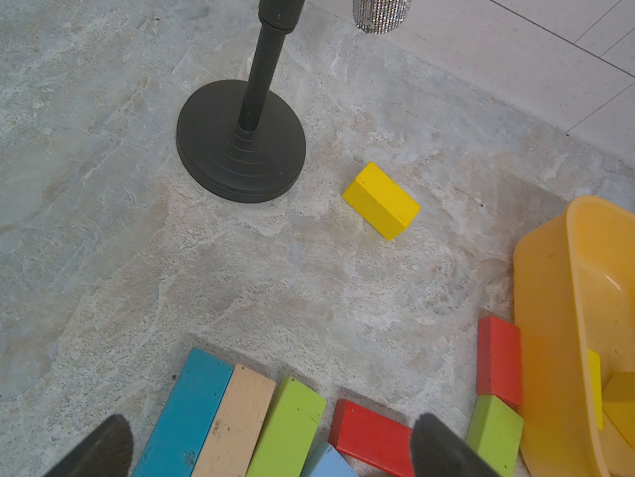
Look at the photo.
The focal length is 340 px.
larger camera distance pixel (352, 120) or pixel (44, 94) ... pixel (352, 120)
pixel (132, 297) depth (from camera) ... 20.6 centimeters
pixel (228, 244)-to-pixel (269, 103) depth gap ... 4.1 centimeters
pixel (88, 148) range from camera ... 22.8 centimeters
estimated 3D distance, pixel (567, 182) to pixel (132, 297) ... 47.3 centimeters
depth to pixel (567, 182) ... 42.8 centimeters
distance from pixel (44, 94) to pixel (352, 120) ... 26.6 centimeters
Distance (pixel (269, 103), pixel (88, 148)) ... 14.8 centimeters
